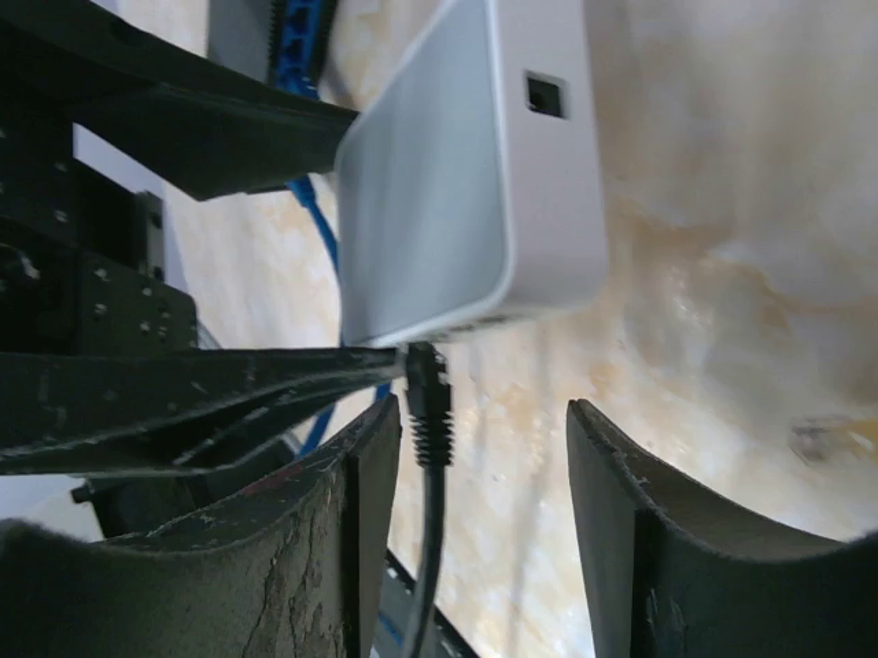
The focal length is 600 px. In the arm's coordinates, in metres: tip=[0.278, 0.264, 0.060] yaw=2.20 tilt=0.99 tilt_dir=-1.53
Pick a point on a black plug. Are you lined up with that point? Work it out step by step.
Black plug: pixel (428, 391)
Where the gripper would land if lowered vertically: (609, 364)
Error right in the image ~ -0.016 m
Error up in the image ~ 0.002 m
Image right, in the arm's axes = (cos(yaw), sin(yaw)) = (cos(2.20), sin(2.20)) = (-0.589, 0.808)
Image up, in the arm's axes = (-sin(yaw), cos(yaw)) = (-0.808, -0.589)
Move = error right * image right + error up * image up = -0.016 * (-0.589, 0.808) + 0.002 * (-0.808, -0.589) = (0.008, -0.014) m
Target = tip + move = (0.278, 0.264) + (0.008, -0.014) = (0.286, 0.250) m
Distance to move = sqrt(0.008**2 + (-0.014)**2) = 0.016 m
Lined up (within 0.02 m)? 0.016 < 0.02, so yes
